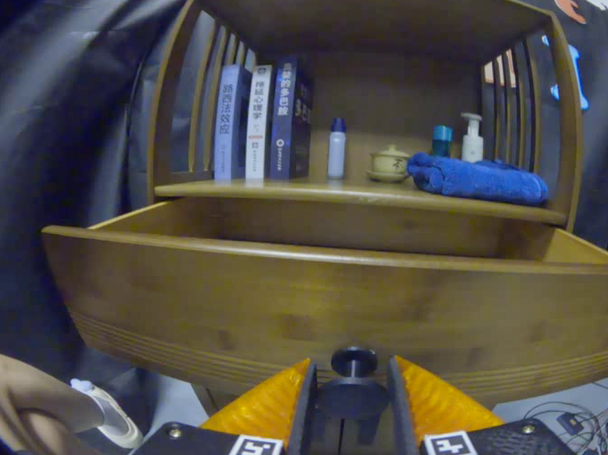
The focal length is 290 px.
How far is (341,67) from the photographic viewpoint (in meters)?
0.59

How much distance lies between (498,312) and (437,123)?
59.6 cm

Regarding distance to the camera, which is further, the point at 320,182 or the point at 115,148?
the point at 115,148

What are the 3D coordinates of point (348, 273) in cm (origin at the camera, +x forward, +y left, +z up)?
(13.3, -2.0, -2.4)

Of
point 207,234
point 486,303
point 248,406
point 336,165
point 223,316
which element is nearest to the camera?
point 248,406

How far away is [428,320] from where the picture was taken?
5.16 inches

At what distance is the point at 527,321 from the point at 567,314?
33 mm

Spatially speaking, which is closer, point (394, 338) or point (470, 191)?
point (394, 338)

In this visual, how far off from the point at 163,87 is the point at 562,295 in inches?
18.98

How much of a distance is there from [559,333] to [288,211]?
15.67 inches

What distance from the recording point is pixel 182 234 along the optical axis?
38.4 cm

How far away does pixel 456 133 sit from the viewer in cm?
57.9

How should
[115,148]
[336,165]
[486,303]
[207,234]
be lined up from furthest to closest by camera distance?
[115,148] > [336,165] > [207,234] > [486,303]

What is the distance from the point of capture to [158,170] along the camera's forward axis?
36.5cm

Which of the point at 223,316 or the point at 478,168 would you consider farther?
the point at 478,168

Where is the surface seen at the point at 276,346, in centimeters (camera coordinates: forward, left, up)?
(14.9, 1.7, -7.4)

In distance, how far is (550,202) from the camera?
0.974ft

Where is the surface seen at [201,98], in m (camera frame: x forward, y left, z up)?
(0.426, 0.179, 0.246)

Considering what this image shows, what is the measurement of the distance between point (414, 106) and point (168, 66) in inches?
20.31

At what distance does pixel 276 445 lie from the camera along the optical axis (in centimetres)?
5.8

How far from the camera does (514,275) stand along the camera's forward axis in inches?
4.71

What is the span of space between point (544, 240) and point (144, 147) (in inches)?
33.91

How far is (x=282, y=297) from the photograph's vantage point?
14.2 cm
